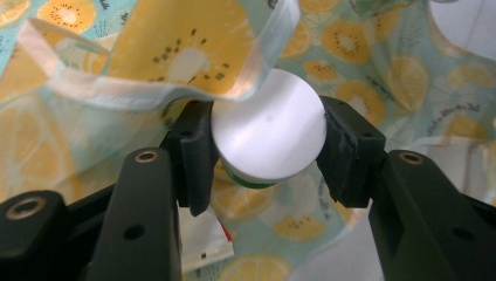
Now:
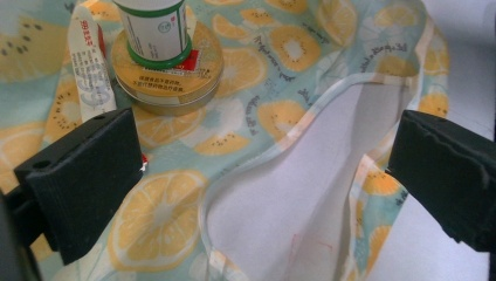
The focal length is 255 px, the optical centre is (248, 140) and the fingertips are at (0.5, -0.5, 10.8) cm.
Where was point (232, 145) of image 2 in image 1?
[308, 230]
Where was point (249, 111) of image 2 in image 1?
[321, 192]
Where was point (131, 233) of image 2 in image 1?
out of view
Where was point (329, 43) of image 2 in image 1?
[394, 102]
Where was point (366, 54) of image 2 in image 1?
[434, 117]
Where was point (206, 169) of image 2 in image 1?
[289, 257]
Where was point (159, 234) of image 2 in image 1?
out of view
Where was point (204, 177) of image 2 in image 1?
[288, 265]
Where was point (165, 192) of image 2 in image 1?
[256, 279]
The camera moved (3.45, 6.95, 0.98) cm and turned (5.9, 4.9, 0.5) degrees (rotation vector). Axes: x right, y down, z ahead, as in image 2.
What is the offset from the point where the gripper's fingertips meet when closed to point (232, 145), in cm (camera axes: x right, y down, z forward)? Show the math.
Same point in image 1: (308, 230)
Lens distortion: small
Without the rotation = (308, 230) rotated by (-5.9, -4.9, -0.5) degrees = (288, 258)
Parallax in y = 258 - 145 = 113 px
Pixels from centre = 258 - 140 = 118 px
Depth = (focal length * move down - pixels from centre * move ahead) / parallax = (255 * 6.95 - 118 * 0.98) / 113 = (1772.25 - 115.64) / 113 = 1656.61 / 113 = 14.7 cm
Right of the camera = (x - centre x) * depth / focal length = (232 - 248) * 14.7 / 255 = -0.9 cm
Down from the camera = (y - centre y) * depth / focal length = (145 - 140) * 14.7 / 255 = 0.3 cm
From the fingertips = (right, down, depth) - fingertips = (-0.9, 0.3, 14.7) - (0.5, -0.5, 10.8) = (-1.4, 0.8, 3.9) cm
Is that point where the fingertips would close? no
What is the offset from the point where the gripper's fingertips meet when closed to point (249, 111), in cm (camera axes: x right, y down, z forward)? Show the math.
Same point in image 1: (321, 192)
Lens distortion: small
Without the rotation = (321, 192) rotated by (-5.9, -4.9, -0.5) degrees = (300, 218)
Parallax in y = 218 - 111 = 107 px
Pixels from centre = 218 - 140 = 78 px
Depth = (focal length * move down - pixels from centre * move ahead) / parallax = (255 * 6.95 - 78 * 0.98) / 107 = (1772.25 - 76.44) / 107 = 1695.81 / 107 = 15.8 cm
Right of the camera = (x - centre x) * depth / focal length = (249 - 248) * 15.8 / 255 = 0.1 cm
Down from the camera = (y - centre y) * depth / focal length = (111 - 140) * 15.8 / 255 = -1.8 cm
From the fingertips = (right, down, depth) - fingertips = (0.1, -1.8, 15.8) - (0.5, -0.5, 10.8) = (-0.4, -1.3, 5.0) cm
Is that point where the fingertips would close? no
